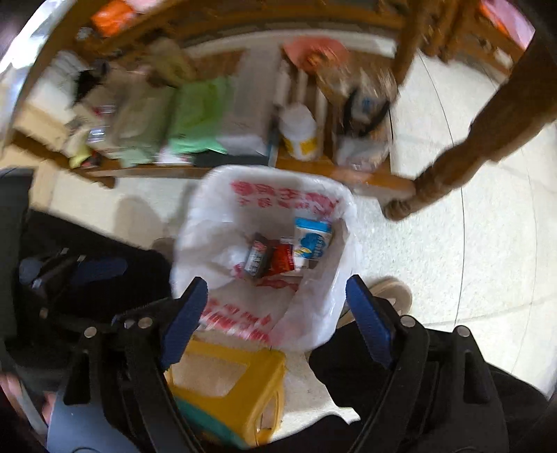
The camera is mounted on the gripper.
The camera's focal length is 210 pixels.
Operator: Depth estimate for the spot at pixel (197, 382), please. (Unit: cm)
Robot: 44.8
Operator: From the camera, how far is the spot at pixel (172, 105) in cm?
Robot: 35.6
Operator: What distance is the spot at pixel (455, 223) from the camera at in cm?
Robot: 42.2
